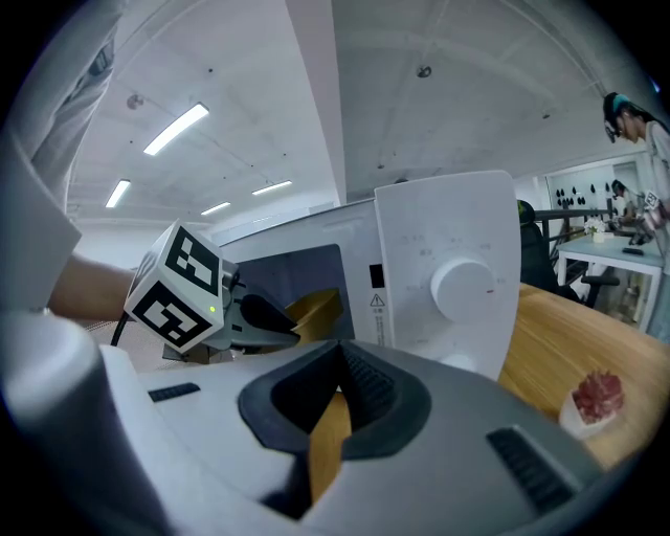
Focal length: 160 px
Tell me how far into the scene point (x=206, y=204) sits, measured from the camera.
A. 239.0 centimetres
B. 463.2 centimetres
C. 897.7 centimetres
B
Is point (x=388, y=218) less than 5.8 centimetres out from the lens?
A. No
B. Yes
A
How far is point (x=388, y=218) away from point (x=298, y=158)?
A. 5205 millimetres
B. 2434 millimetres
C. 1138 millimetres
A
